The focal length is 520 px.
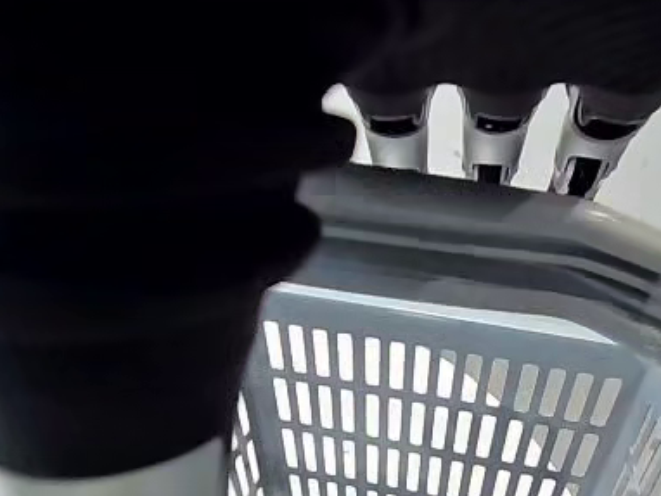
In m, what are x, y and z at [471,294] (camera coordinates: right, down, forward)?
(0.025, 0.008, 0.088)

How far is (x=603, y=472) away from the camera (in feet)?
0.870

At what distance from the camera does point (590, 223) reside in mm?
77

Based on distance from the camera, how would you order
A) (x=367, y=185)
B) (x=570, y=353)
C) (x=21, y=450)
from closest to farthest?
(x=21, y=450), (x=367, y=185), (x=570, y=353)

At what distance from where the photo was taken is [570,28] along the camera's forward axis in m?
0.067

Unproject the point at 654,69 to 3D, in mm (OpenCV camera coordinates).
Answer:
(44, -25, 70)

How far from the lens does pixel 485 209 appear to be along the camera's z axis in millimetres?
80

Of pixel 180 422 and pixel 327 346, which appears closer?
pixel 180 422

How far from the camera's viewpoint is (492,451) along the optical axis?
306 mm

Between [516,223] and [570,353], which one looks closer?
[516,223]

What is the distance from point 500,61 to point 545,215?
2.3cm

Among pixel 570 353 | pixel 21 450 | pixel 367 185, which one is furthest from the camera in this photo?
pixel 570 353

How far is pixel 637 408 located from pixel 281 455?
23.6cm

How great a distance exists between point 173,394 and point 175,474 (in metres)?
0.012

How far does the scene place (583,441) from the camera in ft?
0.895

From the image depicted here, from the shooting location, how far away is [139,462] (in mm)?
63

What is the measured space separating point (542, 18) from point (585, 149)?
2.17 inches

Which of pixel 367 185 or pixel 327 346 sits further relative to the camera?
pixel 327 346

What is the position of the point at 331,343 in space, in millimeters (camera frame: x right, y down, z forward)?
(1, 57, 310)

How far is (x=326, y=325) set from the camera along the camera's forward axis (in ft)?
1.005

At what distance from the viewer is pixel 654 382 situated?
22.8 centimetres
